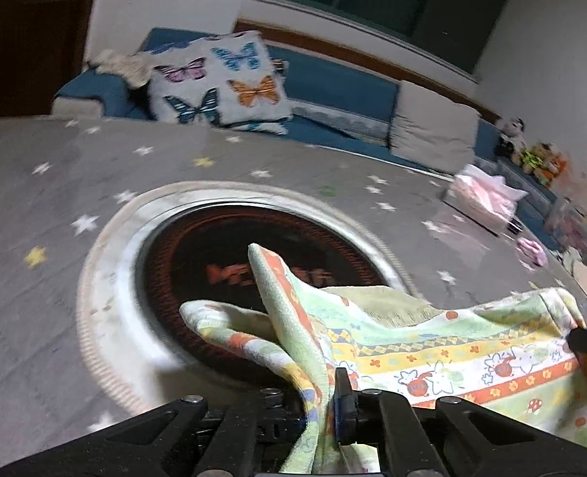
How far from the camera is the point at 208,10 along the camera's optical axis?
1.592 m

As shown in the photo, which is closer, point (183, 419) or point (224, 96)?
point (183, 419)

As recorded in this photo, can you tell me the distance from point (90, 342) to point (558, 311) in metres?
0.347

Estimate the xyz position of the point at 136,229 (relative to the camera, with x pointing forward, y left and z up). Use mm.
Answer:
(313, 145, 12)

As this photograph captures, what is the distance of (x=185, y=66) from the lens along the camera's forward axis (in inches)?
53.54

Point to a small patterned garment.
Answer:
(454,350)

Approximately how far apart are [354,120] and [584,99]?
1583 millimetres

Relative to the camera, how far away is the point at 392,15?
2.368 meters

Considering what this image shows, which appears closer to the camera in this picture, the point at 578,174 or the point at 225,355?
the point at 225,355

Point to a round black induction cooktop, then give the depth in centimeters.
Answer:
[221,263], 31.0 centimeters

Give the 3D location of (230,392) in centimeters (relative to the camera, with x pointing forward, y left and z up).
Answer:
(21.1, 4.2, -9.6)

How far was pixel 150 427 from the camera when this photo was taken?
77mm

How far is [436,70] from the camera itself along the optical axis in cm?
252.7

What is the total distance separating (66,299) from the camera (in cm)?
22.5

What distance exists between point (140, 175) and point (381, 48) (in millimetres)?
2509

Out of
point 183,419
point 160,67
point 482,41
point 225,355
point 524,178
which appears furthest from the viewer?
point 482,41

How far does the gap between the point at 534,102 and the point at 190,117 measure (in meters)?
2.323

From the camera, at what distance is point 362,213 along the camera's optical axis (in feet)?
1.497

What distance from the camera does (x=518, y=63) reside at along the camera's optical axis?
2200 millimetres
